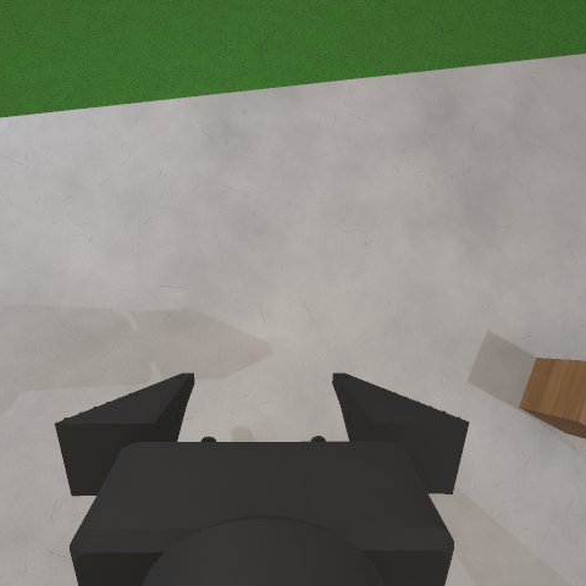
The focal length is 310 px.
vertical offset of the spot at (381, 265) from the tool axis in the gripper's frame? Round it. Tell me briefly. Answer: Should be 4 cm up.
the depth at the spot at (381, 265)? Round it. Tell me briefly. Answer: About 19 cm.
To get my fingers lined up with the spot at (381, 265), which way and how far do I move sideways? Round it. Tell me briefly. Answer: I'd say 7 cm right.
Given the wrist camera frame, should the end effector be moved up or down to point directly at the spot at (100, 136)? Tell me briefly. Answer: Up, in the camera frame.
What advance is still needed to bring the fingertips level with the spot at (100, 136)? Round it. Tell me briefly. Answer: The spot at (100, 136): 7 cm.
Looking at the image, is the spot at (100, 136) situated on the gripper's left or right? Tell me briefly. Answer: Left, judging by the image.
